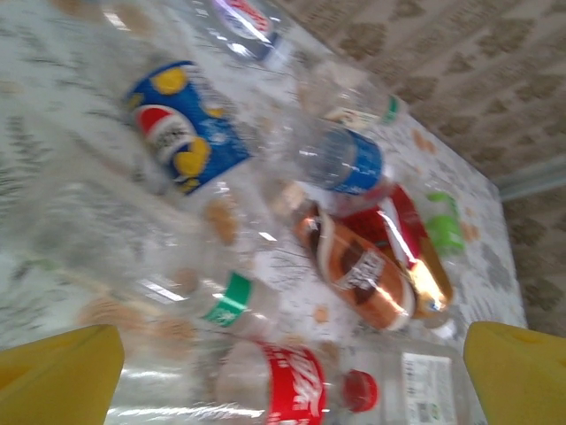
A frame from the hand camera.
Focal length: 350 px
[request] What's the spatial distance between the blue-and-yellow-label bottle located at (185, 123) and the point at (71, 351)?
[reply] 172 millimeters
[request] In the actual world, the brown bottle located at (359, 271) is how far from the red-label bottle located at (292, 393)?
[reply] 125 millimeters
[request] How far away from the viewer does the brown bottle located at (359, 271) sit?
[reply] 298 millimeters
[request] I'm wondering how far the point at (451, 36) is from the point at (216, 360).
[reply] 512 millimeters
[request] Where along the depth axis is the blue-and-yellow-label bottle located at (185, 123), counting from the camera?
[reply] 222 millimeters
